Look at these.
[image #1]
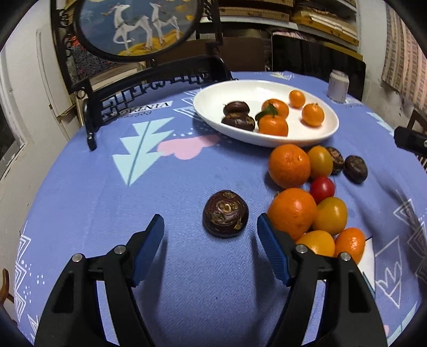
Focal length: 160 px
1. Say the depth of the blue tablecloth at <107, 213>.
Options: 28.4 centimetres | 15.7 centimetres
15.7 centimetres
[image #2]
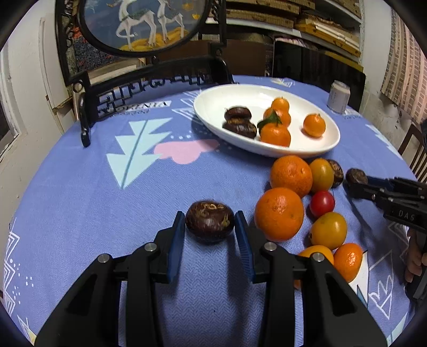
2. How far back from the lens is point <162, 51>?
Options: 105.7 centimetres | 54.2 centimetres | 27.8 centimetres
27.8 centimetres
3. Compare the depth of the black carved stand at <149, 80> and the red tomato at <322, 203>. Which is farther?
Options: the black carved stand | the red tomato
the black carved stand
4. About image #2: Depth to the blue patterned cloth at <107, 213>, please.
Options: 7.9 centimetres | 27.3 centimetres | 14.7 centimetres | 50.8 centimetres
14.7 centimetres
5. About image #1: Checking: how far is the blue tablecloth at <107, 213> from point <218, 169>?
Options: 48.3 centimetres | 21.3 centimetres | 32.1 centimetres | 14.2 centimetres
14.2 centimetres
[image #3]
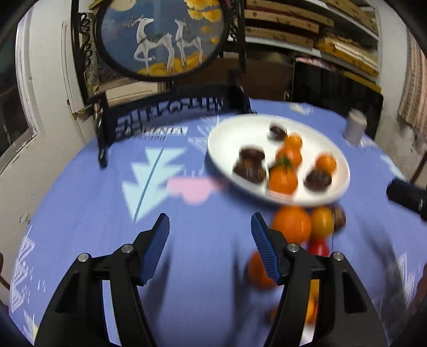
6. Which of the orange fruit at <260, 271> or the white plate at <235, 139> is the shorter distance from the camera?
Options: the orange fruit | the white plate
the orange fruit
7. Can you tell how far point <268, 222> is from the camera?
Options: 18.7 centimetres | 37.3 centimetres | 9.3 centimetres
18.7 centimetres
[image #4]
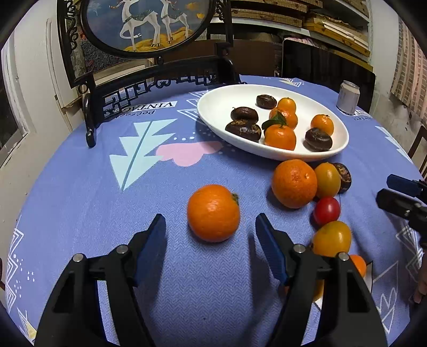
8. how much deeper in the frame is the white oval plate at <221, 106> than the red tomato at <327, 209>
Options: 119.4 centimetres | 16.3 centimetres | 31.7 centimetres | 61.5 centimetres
16.3 centimetres
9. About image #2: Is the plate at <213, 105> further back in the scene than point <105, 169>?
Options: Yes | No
Yes
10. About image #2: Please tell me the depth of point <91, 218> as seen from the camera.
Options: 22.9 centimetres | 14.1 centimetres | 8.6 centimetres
14.1 centimetres
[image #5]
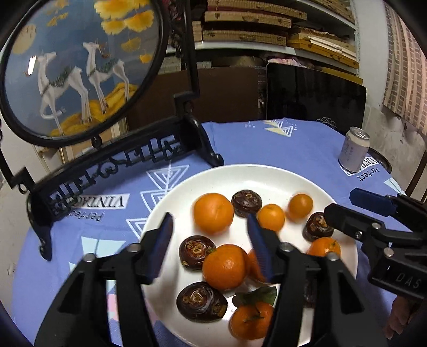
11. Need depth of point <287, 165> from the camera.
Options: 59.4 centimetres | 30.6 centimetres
30.6 centimetres
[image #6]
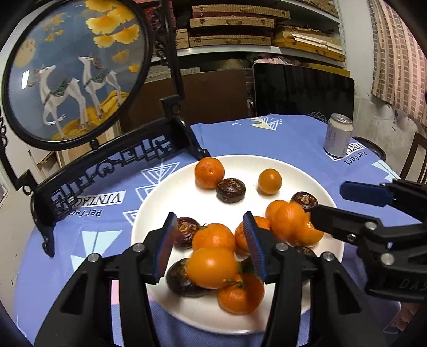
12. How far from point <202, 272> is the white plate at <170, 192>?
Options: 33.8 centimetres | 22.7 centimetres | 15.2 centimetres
15.2 centimetres
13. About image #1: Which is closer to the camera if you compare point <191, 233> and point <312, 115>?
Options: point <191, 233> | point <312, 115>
point <191, 233>
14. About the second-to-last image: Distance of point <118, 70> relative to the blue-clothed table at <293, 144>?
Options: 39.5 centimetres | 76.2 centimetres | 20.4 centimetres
39.5 centimetres
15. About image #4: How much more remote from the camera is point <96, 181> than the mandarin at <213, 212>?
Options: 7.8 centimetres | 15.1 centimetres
7.8 centimetres
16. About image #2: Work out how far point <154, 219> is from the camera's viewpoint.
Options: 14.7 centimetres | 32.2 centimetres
14.7 centimetres
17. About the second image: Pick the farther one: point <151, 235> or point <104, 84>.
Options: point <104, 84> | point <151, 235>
point <104, 84>
